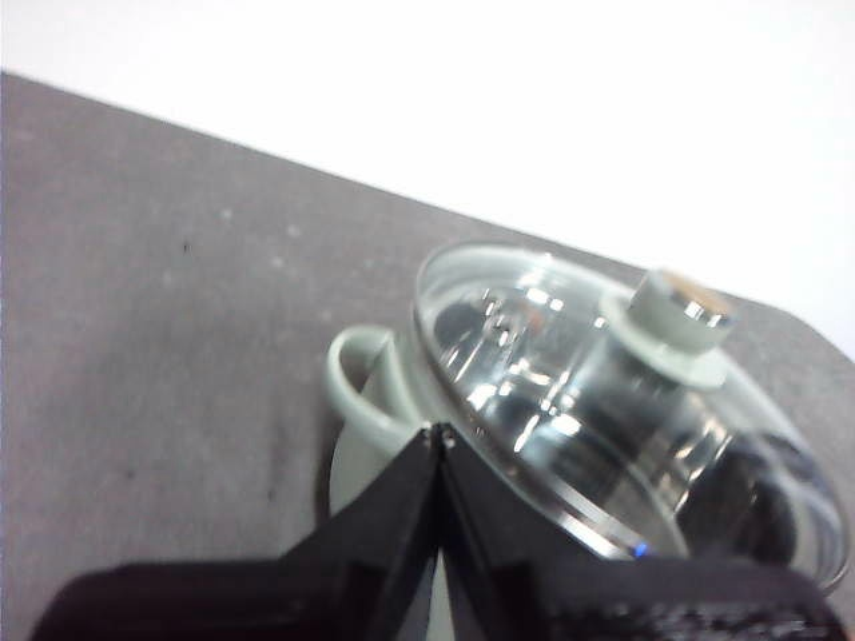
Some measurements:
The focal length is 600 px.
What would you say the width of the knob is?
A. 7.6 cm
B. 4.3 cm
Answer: B. 4.3 cm
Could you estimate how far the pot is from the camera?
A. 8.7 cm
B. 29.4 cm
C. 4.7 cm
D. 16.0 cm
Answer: B. 29.4 cm
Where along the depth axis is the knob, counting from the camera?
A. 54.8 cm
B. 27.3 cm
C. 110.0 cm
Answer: B. 27.3 cm
